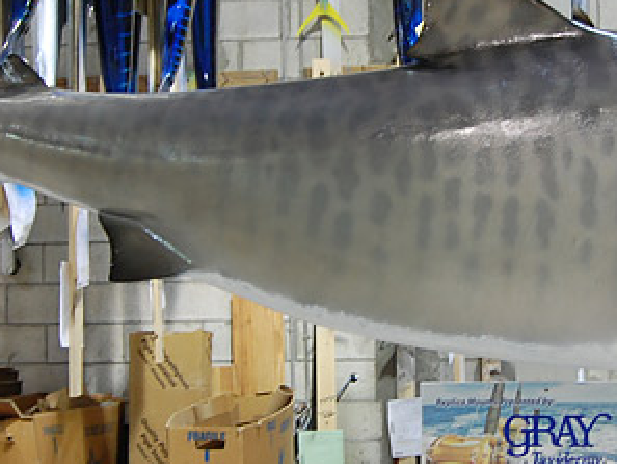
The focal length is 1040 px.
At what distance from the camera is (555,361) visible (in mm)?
725

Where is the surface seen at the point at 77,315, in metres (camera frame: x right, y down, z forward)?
(-0.78, 0.28, 3.58)

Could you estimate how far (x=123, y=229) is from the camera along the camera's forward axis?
779 mm

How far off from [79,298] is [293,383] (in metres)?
1.62

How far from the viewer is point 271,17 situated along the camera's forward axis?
16.1ft

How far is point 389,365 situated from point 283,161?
4.13 metres

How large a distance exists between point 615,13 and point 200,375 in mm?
2490

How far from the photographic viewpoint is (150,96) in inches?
31.7

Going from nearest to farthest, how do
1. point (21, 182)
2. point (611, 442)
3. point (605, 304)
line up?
point (605, 304) < point (21, 182) < point (611, 442)

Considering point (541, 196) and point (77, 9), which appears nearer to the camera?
point (541, 196)

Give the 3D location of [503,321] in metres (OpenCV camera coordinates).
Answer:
(0.13, 0.06, 0.70)

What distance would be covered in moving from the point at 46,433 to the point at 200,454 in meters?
0.74

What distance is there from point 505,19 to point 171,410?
147 inches

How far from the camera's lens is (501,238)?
27.2 inches

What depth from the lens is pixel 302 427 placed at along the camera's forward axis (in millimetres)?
4813

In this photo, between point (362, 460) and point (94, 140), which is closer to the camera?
point (94, 140)

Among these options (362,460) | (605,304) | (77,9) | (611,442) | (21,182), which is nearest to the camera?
(605,304)

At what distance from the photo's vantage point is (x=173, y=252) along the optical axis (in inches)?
30.3

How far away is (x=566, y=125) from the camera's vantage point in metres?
0.70

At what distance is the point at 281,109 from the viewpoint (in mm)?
758

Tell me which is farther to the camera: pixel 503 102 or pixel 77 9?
pixel 77 9

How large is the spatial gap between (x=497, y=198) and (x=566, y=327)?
99 mm

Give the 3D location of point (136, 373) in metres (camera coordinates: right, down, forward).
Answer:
(-0.71, 0.58, 4.31)
